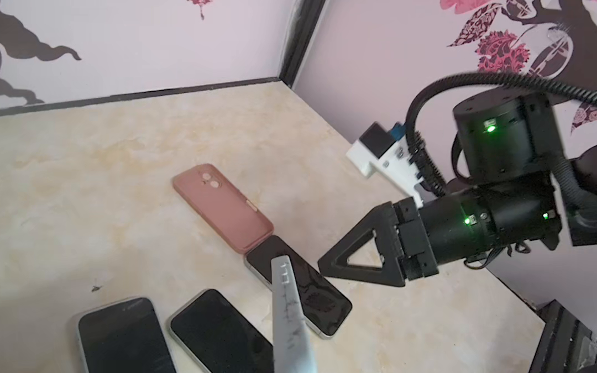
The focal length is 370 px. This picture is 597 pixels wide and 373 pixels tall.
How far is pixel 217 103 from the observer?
724 millimetres

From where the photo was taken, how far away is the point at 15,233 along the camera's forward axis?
0.393m

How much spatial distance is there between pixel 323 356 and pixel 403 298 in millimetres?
176

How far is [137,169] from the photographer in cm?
52.5

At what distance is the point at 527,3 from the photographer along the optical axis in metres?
0.621

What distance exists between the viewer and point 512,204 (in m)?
0.310

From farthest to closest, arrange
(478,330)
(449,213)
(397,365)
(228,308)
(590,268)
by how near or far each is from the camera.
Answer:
(590,268) → (478,330) → (397,365) → (228,308) → (449,213)

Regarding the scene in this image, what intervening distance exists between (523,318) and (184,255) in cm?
55.9

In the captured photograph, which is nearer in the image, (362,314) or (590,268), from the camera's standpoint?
(362,314)

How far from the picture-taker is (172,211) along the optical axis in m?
0.496

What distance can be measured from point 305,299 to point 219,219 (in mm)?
158

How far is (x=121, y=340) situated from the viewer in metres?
0.351

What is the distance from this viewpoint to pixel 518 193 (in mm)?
311

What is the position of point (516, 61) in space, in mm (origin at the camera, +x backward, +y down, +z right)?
(-648, -198, 371)

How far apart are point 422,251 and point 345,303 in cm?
20.8

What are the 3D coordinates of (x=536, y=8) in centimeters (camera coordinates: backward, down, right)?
(-61.4, -26.7, 38.2)

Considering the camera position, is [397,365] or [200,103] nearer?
[397,365]

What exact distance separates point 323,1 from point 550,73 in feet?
1.564

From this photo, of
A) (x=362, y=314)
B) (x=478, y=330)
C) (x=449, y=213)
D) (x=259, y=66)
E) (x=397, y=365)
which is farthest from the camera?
(x=259, y=66)

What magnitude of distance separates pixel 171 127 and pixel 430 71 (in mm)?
502

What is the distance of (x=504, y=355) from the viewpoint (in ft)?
1.806

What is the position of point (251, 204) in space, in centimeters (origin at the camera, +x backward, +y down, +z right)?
(-55.8, 2.6, -7.1)

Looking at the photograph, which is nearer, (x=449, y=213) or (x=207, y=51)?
(x=449, y=213)
